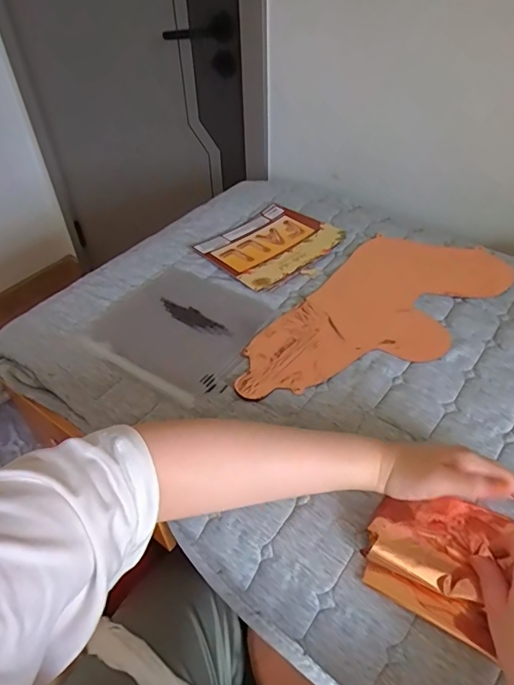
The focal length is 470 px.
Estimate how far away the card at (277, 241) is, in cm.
77.1
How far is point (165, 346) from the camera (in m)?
0.629
